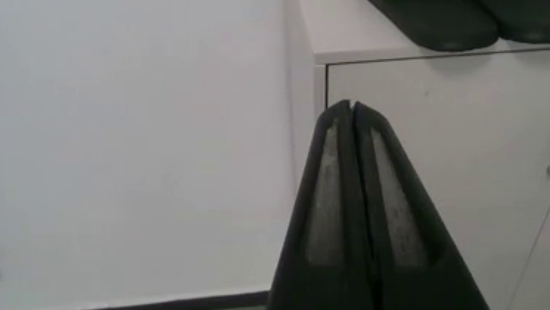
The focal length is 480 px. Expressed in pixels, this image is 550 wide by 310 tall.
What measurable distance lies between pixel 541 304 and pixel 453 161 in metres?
0.308

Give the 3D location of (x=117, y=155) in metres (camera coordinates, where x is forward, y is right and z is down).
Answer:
(0.684, -0.217, 0.000)

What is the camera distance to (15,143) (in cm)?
66.1

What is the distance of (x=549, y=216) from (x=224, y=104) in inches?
16.05

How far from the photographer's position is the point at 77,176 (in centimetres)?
70.3

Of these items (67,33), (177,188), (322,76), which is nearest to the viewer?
(322,76)

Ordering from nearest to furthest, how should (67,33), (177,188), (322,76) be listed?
(322,76) < (67,33) < (177,188)

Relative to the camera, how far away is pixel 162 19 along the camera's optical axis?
22.52 inches

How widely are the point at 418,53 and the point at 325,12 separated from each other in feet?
0.284

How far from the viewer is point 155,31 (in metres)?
0.580

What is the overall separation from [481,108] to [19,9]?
0.500 metres

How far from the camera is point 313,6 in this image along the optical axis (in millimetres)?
381

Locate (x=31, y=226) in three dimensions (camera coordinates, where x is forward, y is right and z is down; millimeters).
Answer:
(754, -364, 107)

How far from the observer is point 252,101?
645mm

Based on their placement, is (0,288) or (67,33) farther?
(0,288)

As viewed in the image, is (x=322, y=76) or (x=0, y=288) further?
(x=0, y=288)

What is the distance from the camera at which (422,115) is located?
362mm

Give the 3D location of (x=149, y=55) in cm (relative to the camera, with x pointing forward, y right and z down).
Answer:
(59.8, -15.2, -12.2)

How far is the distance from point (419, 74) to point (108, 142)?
0.470 m

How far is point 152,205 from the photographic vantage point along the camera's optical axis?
0.749 m

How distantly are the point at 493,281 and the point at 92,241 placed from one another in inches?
23.28

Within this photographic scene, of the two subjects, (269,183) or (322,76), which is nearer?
(322,76)

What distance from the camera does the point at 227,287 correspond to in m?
0.892
